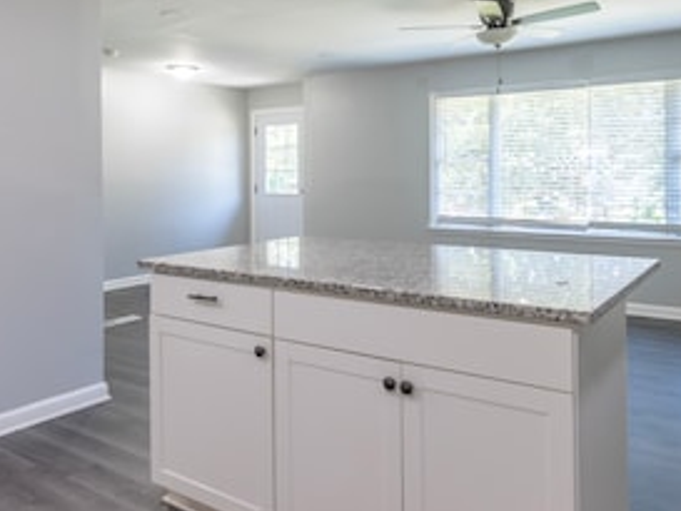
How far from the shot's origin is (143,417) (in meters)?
3.52

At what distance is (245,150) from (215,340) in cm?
659

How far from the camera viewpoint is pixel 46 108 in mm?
3229

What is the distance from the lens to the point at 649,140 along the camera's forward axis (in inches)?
215

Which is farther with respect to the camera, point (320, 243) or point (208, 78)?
point (208, 78)

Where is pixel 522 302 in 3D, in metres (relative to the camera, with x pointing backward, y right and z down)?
(-1.66, 0.44, 0.10)

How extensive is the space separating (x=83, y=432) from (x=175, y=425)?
1.06 m

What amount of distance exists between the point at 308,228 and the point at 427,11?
375cm

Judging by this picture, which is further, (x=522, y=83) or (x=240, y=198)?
(x=240, y=198)

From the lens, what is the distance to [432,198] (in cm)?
681

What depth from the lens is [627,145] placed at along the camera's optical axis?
5571mm

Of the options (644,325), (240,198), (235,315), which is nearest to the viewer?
(235,315)

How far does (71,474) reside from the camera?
289 centimetres

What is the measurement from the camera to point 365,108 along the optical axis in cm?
712

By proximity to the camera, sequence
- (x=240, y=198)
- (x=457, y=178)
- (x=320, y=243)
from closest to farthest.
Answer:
(x=320, y=243) < (x=457, y=178) < (x=240, y=198)

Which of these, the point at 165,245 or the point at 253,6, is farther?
the point at 165,245

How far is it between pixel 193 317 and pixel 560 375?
1281 mm

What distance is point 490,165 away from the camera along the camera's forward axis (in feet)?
21.0

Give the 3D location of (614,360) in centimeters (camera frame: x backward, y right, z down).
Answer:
(-198, 79, 29)

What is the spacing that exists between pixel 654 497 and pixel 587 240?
3457mm

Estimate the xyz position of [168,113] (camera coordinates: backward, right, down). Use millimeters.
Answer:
(-7530, -1999, -1685)

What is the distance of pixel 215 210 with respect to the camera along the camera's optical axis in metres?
8.32

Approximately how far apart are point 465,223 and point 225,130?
11.3 ft
